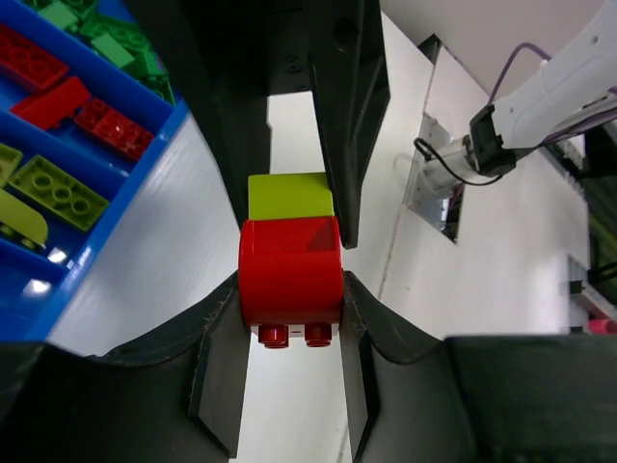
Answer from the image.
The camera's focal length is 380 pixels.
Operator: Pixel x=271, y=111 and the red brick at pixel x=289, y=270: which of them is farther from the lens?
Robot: pixel x=271, y=111
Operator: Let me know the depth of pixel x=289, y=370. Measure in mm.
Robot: around 404 mm
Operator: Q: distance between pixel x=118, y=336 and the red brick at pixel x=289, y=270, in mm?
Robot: around 272 mm
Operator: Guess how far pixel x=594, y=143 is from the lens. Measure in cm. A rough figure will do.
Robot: around 154 cm
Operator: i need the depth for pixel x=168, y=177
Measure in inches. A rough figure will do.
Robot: around 15 in
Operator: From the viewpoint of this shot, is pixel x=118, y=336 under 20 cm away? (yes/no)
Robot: no
